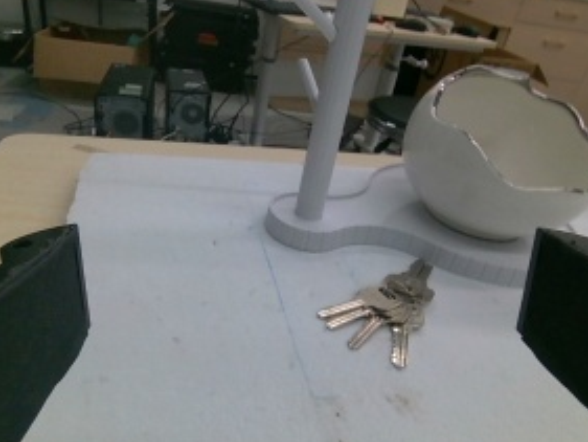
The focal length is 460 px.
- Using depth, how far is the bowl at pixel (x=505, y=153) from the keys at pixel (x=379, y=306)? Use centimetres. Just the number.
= 19.8
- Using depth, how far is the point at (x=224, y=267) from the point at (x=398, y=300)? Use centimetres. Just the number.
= 10.8
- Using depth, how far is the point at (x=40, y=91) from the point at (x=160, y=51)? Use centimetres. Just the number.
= 70.5
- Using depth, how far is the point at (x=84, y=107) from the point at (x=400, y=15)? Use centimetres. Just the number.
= 157.8
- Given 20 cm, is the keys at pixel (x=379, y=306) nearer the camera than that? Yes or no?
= no
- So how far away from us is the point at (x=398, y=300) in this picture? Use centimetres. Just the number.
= 28.1
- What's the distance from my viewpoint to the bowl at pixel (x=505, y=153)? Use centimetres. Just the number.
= 38.7
